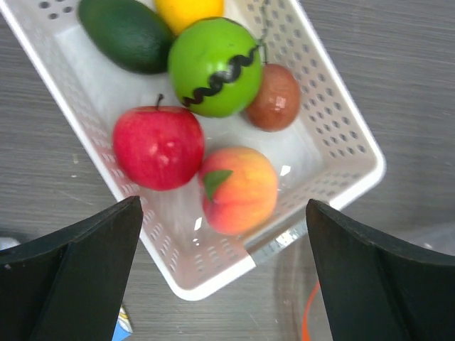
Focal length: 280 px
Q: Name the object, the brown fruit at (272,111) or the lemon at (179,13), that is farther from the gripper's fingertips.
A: the lemon
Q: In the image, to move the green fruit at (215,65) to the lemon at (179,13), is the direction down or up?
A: up
